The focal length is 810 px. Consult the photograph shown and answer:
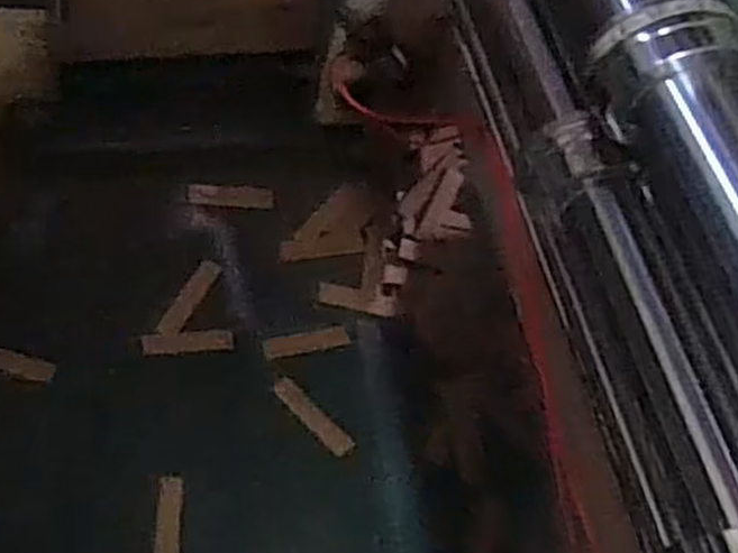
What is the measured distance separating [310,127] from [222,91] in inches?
7.48

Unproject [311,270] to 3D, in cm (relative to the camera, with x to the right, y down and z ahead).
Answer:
(-11.3, -1.2, 155.5)

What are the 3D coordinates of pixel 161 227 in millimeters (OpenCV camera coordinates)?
(-403, -95, 1526)

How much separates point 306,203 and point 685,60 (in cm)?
93.2

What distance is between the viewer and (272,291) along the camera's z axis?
153.4cm

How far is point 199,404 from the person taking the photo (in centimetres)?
146.8

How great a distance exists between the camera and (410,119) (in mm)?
1583

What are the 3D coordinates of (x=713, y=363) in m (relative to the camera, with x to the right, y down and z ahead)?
(0.281, 0.070, 0.744)

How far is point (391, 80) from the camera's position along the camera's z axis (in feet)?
4.87

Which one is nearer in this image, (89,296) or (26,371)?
(26,371)

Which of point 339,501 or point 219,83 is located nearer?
point 339,501

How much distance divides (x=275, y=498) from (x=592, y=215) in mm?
819

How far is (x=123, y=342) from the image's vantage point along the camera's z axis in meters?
1.48

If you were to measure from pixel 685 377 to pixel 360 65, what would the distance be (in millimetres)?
901

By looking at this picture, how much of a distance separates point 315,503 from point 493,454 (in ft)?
1.06

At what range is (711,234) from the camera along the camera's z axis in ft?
2.24

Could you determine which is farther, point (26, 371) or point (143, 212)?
point (143, 212)

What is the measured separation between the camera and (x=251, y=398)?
1478 mm

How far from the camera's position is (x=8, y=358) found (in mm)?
1309

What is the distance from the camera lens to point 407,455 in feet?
4.90

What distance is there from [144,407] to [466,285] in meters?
0.65
